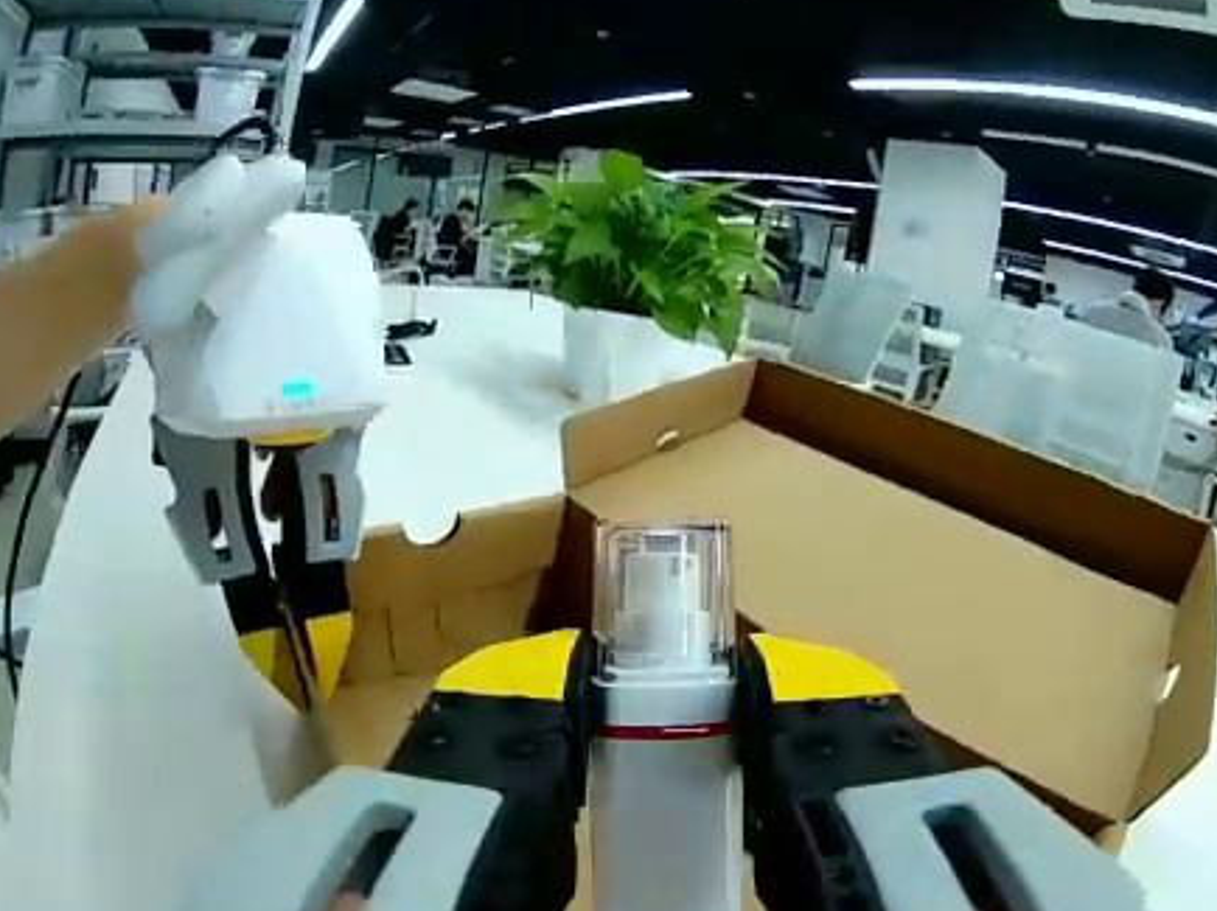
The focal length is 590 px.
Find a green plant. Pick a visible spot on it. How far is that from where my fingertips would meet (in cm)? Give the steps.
Where the fingertips would meet: pixel (693, 612), depth ≈ 12.8 cm
Green plant: pixel (632, 242), depth ≈ 71.7 cm
Forward = object depth − fingertip depth = 71.7 − 12.8 = 58.9 cm
Right of the fingertips ≈ -2.6 cm
Down from the fingertips ≈ -21.3 cm
Distance = √(forward² + right² + down²) = √(58.9² + (-2.6)² + (-21.3)²) = 62.7 cm
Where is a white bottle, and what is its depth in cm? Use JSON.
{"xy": [663, 752], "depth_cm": 9.1}
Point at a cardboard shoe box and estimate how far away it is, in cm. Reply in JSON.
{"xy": [1036, 601], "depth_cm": 20.4}
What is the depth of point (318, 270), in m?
0.13
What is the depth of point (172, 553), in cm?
28.4
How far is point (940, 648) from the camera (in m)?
0.19
